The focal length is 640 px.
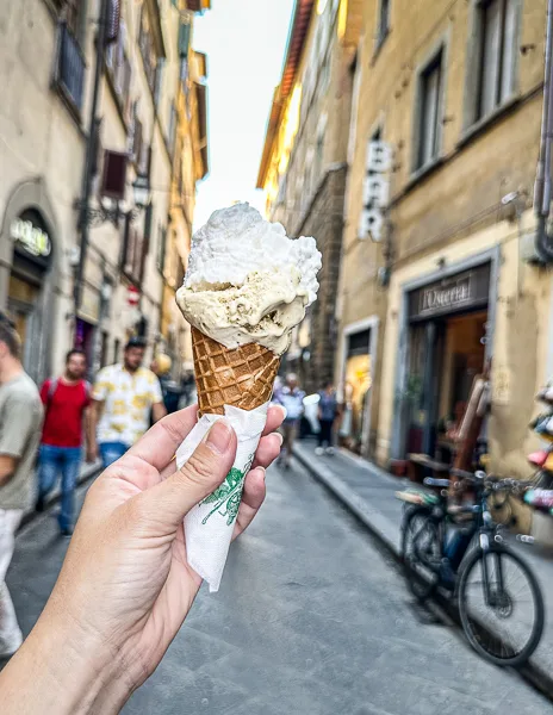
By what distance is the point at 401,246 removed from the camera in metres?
13.0

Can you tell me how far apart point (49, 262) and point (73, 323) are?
198cm

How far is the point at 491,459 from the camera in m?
8.45

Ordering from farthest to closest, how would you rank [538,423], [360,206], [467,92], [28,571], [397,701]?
[360,206]
[467,92]
[538,423]
[28,571]
[397,701]

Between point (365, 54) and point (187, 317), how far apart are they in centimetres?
1835

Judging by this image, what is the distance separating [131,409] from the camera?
6.06 meters

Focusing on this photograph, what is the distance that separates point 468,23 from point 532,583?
29.6 feet

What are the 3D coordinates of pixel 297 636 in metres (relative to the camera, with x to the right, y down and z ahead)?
(0.14, 1.86, 4.27)

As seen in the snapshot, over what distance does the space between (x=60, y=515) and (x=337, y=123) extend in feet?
62.1

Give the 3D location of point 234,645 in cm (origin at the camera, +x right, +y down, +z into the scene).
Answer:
(-27, 182, 405)

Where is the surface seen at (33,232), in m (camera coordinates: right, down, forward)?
(-3.58, -1.84, 9.48)

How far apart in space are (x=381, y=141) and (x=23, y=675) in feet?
50.5

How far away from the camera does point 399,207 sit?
43.4 feet

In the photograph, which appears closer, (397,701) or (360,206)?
(397,701)

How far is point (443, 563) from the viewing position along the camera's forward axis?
5.12 m

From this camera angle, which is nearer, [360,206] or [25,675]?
[25,675]

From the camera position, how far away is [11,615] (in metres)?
3.54

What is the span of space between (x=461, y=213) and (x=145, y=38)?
1298 cm

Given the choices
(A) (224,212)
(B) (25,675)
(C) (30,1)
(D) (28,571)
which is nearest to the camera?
(B) (25,675)

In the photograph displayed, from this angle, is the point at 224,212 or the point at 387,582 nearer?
the point at 224,212

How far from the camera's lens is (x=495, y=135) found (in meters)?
8.98

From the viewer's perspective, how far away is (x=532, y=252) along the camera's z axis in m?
7.67

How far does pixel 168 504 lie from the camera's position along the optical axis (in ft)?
5.26
